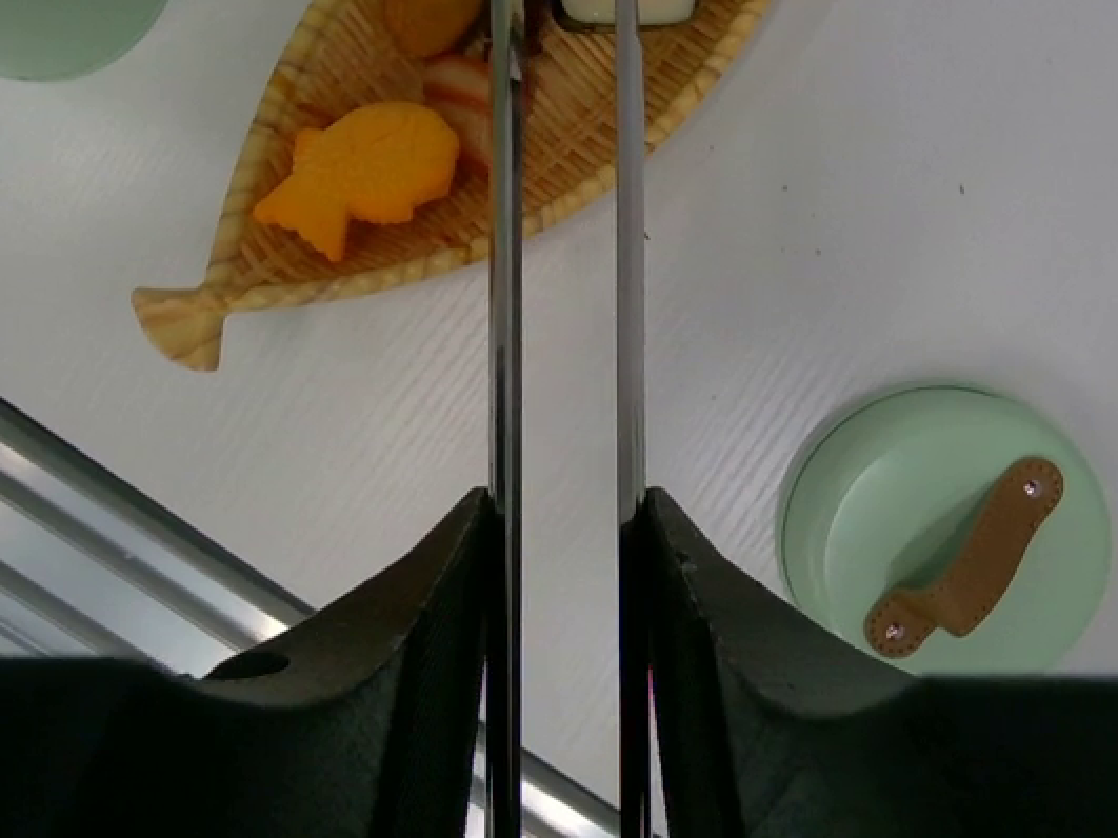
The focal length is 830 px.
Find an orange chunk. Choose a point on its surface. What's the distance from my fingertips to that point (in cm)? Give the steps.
Where the fingertips would meet: pixel (564, 498), depth ≈ 14.9 cm
Orange chunk: pixel (382, 163), depth ≈ 24.6 cm
Forward = object depth − fingertip depth = 24.6 − 14.9 = 9.7 cm
Right of the fingertips ≈ -5.7 cm
Down from the fingertips ≈ -8.7 cm
Straight-line distance = √(forward² + right² + down²) = √(9.7² + (-5.7)² + (-8.7)²) = 14.2 cm
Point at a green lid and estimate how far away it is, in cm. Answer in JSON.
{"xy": [883, 500], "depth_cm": 26.7}
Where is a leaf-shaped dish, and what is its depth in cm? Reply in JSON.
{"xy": [340, 64], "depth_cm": 25.3}
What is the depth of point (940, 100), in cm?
27.4
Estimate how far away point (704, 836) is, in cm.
7.8
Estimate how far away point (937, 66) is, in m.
0.273
